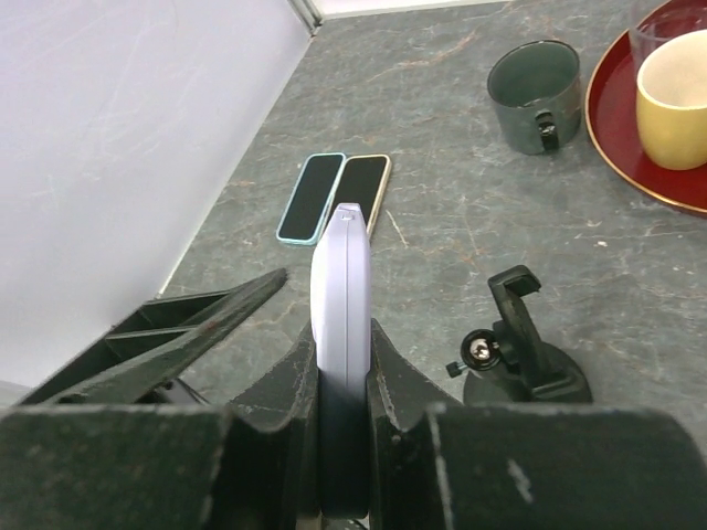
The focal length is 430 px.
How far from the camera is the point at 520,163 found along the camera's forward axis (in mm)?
505

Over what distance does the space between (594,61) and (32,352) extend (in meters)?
0.900

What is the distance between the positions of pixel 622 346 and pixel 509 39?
442mm

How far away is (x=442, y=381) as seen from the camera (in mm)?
444

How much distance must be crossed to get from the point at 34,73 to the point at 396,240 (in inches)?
21.38

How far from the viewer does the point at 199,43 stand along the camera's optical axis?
0.745 meters

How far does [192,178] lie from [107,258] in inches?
8.13

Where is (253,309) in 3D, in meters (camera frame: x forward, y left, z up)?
(0.155, 0.035, -0.016)

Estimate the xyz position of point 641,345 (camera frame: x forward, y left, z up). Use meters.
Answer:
(0.374, -0.253, -0.069)

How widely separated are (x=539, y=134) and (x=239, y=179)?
0.501m

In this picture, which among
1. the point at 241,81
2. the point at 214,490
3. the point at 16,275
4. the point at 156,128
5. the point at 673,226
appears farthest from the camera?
the point at 241,81

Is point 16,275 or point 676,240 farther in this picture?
point 16,275

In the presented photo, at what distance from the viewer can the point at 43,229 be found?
64.2cm

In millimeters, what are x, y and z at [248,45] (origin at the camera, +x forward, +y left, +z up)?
(816, 197, 419)

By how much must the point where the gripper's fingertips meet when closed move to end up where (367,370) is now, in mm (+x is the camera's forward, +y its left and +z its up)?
(-47, -6, -4)

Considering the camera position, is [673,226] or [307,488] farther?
[673,226]

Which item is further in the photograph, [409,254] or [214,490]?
[409,254]

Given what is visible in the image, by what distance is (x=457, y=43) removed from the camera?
0.639 metres

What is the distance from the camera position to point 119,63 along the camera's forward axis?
0.660m

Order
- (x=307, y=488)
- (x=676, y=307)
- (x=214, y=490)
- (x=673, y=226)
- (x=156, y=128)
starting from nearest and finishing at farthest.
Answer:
1. (x=214, y=490)
2. (x=307, y=488)
3. (x=676, y=307)
4. (x=673, y=226)
5. (x=156, y=128)

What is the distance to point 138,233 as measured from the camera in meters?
0.755

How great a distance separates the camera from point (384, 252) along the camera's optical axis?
545mm

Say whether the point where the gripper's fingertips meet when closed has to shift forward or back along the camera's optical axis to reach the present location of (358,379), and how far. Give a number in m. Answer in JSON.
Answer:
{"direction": "back", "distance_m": 0.048}

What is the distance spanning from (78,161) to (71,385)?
0.625 m

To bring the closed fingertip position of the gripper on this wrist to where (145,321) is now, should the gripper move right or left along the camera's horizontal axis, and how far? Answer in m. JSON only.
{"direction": "left", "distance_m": 0.088}

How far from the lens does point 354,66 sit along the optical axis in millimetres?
739

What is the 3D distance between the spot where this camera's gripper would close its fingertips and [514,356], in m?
0.140
